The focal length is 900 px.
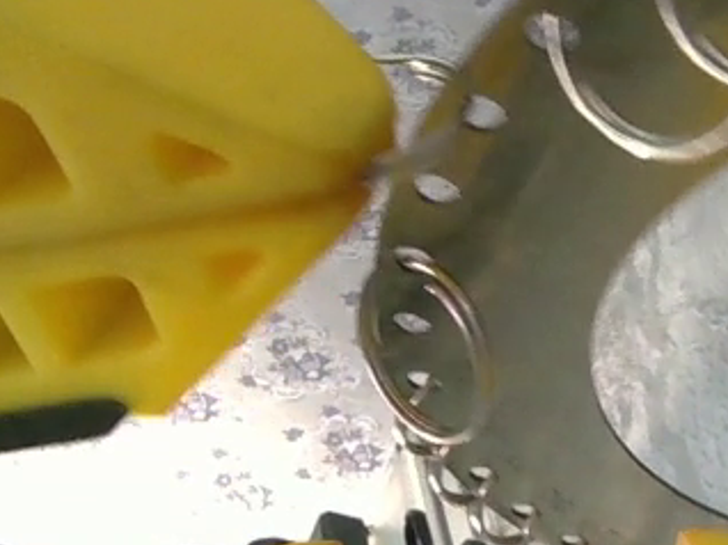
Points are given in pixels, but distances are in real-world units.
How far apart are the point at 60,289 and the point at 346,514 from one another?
0.649m

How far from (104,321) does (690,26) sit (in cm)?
6.2

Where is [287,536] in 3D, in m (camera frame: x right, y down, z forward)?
(-0.056, 0.203, 0.711)

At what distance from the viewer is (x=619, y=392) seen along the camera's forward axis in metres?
0.385

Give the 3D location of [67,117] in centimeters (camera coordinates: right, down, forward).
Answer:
(-2.3, -1.2, 7.4)

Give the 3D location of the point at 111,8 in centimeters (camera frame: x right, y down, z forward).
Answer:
(-2.0, -2.1, 7.3)

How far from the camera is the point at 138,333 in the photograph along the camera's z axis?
0.299 ft

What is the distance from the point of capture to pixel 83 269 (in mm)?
83

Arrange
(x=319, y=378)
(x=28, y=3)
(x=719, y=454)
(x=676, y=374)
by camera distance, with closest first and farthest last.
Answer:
(x=28, y=3)
(x=719, y=454)
(x=676, y=374)
(x=319, y=378)

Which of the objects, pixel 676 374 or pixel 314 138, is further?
pixel 676 374

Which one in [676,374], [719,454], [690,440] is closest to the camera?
[719,454]

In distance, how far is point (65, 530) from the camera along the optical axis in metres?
0.697

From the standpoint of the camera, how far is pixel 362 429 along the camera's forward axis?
68.8 centimetres

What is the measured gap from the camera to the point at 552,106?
86 millimetres

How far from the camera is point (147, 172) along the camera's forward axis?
7.7cm

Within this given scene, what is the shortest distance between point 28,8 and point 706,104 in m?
0.059

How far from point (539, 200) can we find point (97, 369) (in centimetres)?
4.7

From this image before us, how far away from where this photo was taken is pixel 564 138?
89 mm

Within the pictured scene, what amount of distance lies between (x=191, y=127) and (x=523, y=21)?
31mm

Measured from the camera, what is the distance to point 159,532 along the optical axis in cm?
70.2

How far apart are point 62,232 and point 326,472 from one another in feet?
2.087

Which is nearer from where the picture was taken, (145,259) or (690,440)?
(145,259)
